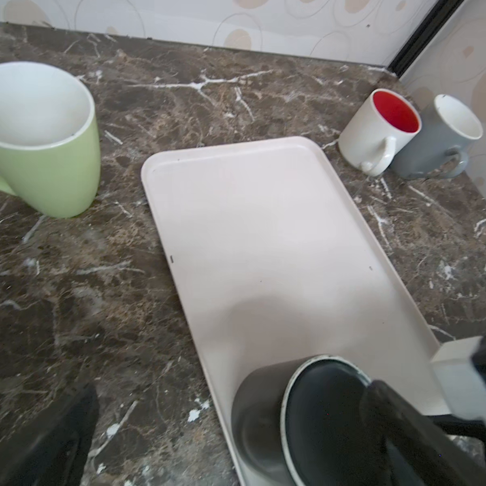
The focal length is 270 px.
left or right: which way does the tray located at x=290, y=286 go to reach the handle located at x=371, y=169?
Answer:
right
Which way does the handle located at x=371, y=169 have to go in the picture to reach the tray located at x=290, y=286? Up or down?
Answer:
down
